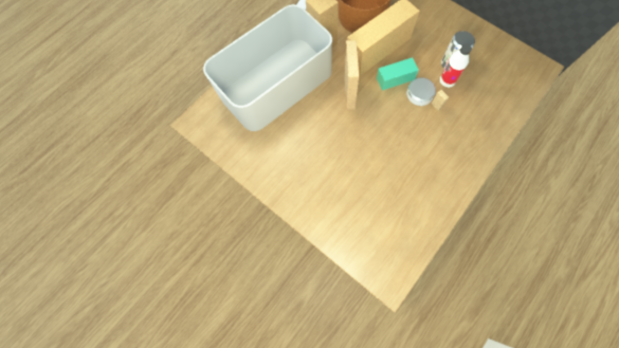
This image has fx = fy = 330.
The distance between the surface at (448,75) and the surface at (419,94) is 10.7 cm.
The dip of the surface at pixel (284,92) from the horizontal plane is 90 deg.
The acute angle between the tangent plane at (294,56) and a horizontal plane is 0 deg.
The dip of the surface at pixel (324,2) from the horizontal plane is 1 deg.
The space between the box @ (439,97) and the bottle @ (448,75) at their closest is 6.7 cm.
